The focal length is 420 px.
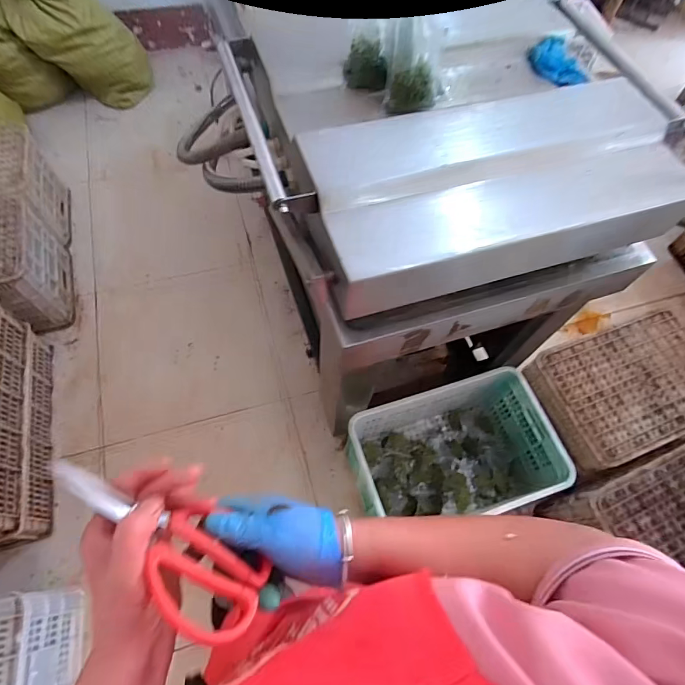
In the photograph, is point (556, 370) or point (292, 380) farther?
point (292, 380)

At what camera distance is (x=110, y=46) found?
2037mm

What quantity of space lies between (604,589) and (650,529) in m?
1.05

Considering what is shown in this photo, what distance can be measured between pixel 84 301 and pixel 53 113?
1.21m

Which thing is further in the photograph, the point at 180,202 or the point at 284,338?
the point at 180,202

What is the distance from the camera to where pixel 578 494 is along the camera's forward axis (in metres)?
1.19

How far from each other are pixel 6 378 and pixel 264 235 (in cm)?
102.5

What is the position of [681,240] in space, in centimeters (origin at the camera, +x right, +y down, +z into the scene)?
(149.6, -45.1, 186.5)

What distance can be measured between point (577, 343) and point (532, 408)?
0.28 m

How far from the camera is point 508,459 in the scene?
1.36 meters

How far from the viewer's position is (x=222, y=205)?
1957 millimetres

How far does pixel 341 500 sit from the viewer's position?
1.34 meters

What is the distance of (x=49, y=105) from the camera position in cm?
212.3

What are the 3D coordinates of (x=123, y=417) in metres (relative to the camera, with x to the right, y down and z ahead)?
(-0.738, 0.254, 1.426)

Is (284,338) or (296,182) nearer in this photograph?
(296,182)

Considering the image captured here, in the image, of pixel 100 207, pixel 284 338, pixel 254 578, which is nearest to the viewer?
pixel 254 578

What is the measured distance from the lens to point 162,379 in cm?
149.1

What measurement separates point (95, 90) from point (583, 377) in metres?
2.60

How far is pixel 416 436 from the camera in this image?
1.41m

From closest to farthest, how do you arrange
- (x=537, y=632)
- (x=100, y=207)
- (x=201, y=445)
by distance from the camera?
(x=537, y=632), (x=201, y=445), (x=100, y=207)

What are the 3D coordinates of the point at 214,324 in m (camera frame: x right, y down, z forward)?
(-0.488, -0.070, 1.605)

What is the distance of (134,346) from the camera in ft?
5.03

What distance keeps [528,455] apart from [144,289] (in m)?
1.52
